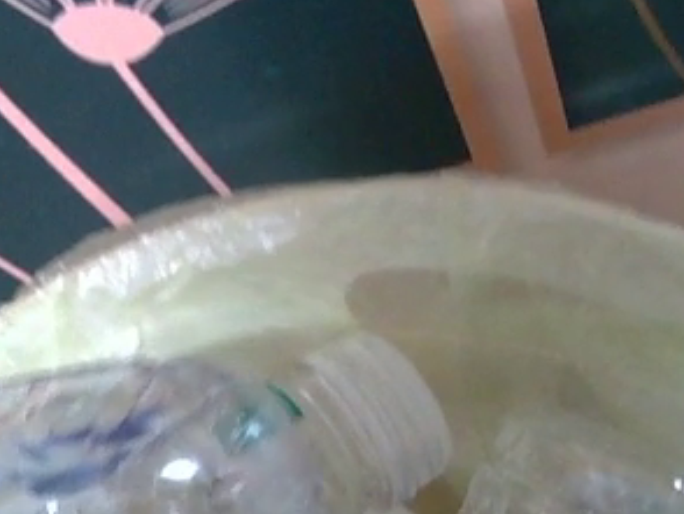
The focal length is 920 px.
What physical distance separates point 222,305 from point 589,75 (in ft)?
0.771

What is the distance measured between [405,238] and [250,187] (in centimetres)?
23.1

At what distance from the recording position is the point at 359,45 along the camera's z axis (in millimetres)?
381

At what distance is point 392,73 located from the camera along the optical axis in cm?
39.3

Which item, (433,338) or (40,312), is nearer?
(40,312)

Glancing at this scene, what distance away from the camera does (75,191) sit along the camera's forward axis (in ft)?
1.418

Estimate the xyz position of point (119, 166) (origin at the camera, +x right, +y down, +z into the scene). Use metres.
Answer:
(-0.104, -0.043, 0.420)

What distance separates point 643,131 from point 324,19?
0.158 meters

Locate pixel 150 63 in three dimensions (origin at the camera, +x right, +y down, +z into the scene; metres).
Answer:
(-0.080, -0.080, 0.377)

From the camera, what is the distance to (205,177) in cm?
43.2

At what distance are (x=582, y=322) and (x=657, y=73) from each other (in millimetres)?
224

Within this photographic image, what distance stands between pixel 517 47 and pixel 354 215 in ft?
0.668

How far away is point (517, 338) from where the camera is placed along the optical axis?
0.743 ft

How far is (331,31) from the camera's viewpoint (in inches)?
14.73

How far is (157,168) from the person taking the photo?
424mm

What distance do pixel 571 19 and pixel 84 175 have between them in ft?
0.725

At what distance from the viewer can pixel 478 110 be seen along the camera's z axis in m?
0.414

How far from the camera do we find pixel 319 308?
0.782 ft

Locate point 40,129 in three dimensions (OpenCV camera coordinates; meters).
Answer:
(-0.135, -0.058, 0.398)
